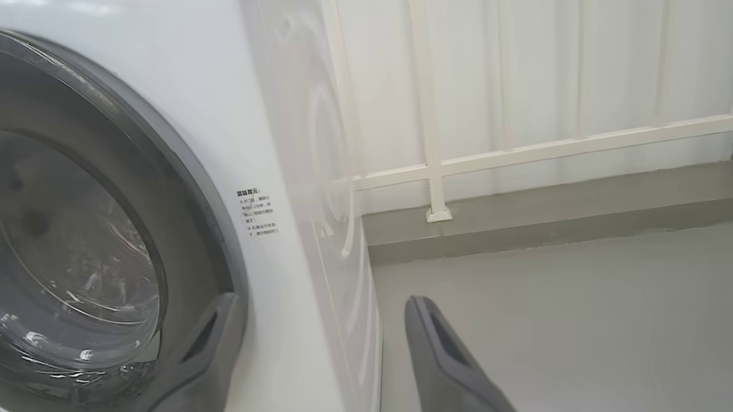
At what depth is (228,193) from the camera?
36.7 centimetres

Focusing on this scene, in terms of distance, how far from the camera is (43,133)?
342 mm

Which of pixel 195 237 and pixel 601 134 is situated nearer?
pixel 195 237

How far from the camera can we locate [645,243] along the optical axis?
1.090 metres

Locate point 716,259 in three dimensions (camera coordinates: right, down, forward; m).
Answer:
(0.747, 0.117, 0.970)

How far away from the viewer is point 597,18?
109.0 cm

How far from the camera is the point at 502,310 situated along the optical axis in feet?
3.037

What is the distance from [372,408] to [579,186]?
3.169 feet

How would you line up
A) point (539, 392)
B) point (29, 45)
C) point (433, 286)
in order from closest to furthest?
point (29, 45)
point (539, 392)
point (433, 286)

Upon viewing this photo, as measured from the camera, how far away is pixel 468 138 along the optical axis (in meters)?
1.203

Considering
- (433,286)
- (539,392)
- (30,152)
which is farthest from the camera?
(433,286)

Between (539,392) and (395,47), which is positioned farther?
(395,47)

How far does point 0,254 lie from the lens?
1.530 feet

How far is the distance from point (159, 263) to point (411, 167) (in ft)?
2.919

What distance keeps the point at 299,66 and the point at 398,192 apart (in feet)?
2.782

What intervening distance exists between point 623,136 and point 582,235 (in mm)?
274

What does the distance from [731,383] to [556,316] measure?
282 millimetres

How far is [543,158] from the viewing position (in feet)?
3.937

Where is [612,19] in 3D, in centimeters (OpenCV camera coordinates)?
(57.7, -44.2, 108.9)

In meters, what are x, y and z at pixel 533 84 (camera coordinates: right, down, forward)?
(0.418, -0.308, 1.149)

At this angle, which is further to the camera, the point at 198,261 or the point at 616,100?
the point at 616,100

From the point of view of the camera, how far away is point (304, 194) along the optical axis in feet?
1.353

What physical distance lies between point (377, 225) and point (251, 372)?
2.811 feet
